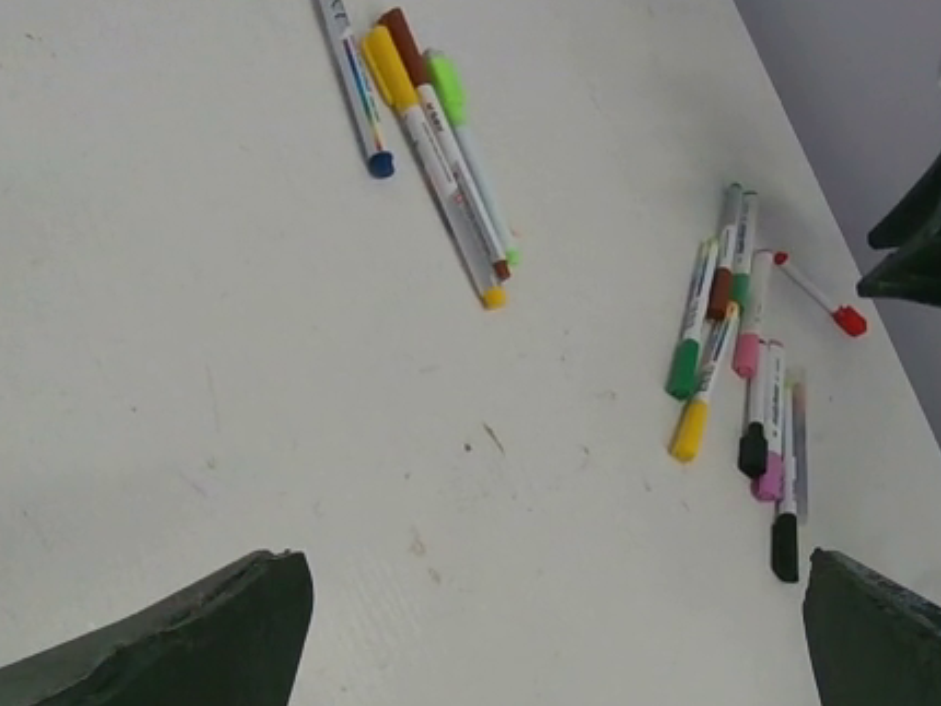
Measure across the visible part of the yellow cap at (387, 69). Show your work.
Physical size ≈ 4.0 cm
Endpoints: (370, 31), (406, 111)
Size in pixels = √((406 − 370)² + (111 − 31)²) = 88 px
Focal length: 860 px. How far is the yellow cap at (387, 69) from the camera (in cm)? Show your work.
Depth = focal length × physical size ÷ size in pixels = 860 × 4.0 ÷ 88 = 39.1 cm
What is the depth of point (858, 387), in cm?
65.2
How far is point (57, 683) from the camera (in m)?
0.09
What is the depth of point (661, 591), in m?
0.41
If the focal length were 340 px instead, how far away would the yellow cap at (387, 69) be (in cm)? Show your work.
Depth = focal length × physical size ÷ size in pixels = 340 × 4.0 ÷ 88 = 15.5 cm
